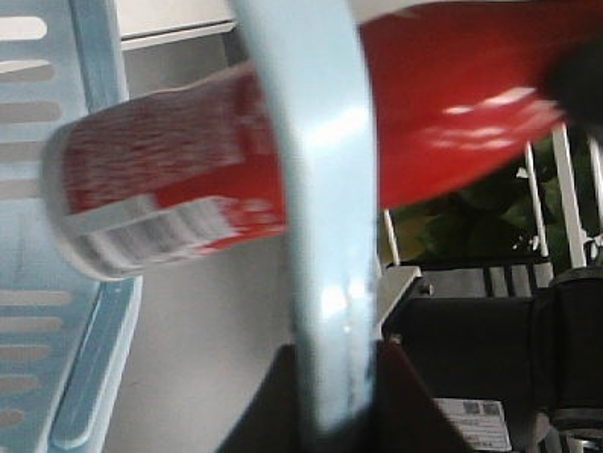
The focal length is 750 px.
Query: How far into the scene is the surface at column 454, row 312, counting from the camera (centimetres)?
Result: 47.3 centimetres
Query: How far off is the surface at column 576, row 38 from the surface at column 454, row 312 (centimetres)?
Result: 31.4 centimetres
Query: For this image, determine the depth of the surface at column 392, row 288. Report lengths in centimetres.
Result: 51.7 centimetres
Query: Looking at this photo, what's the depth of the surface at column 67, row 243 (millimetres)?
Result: 185 millimetres
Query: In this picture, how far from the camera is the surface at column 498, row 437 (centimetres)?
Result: 45.2 centimetres
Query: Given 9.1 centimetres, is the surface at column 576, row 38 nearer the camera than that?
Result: no
